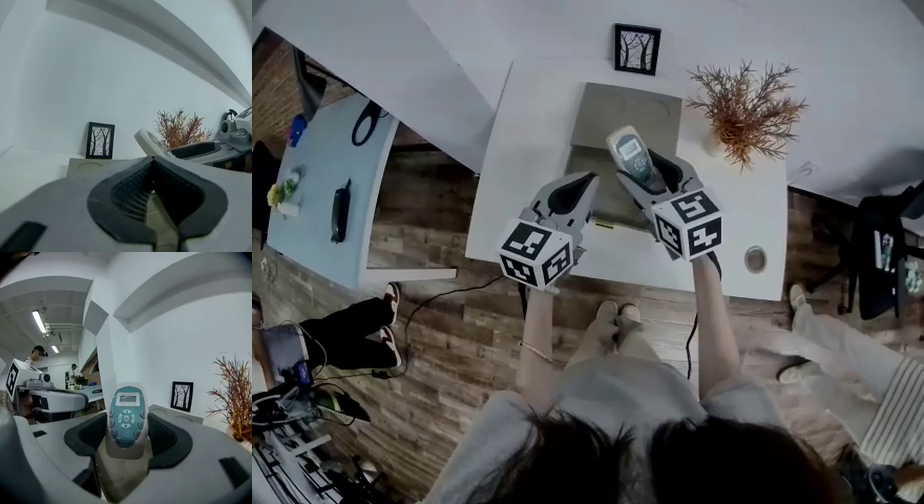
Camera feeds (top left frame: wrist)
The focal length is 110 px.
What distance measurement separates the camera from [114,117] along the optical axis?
53.7 centimetres

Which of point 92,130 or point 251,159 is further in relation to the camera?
point 92,130

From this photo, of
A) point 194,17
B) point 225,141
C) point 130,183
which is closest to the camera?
point 130,183

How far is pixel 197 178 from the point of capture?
6.7 cm

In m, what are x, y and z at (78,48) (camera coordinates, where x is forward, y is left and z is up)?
(0.403, 0.211, 0.304)

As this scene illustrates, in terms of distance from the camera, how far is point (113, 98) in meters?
0.514

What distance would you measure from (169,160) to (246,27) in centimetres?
282.9

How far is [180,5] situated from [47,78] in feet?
2.387

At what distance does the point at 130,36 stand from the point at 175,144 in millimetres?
531

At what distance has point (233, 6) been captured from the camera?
606 mm

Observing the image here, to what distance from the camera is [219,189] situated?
51 mm

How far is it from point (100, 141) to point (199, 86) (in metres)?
0.795

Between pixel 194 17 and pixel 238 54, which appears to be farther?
pixel 238 54

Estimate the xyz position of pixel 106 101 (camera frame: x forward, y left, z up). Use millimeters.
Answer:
(504, 87, 107)

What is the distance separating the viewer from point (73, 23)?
0.361 metres

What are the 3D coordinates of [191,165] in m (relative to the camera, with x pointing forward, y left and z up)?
(0.086, -0.052, -0.035)

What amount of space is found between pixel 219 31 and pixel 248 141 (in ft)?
3.386

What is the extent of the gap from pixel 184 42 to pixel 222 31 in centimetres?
49.2

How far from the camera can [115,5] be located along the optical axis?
1.232 feet

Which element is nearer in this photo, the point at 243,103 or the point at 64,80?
the point at 64,80

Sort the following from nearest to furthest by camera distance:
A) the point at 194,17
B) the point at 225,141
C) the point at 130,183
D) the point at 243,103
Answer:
the point at 130,183 < the point at 225,141 < the point at 194,17 < the point at 243,103

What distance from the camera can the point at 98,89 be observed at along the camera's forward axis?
478 mm

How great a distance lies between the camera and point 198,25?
0.420m
